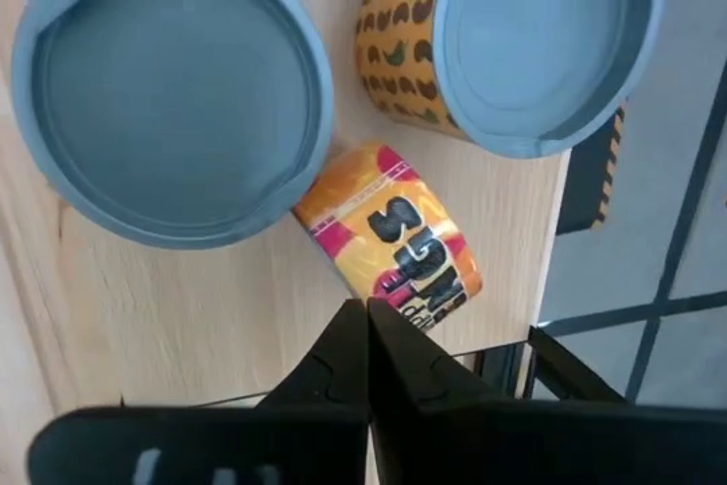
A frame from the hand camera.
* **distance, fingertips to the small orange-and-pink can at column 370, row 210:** 3cm.
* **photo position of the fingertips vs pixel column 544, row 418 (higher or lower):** Higher.
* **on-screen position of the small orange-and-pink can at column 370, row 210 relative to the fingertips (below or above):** Above.
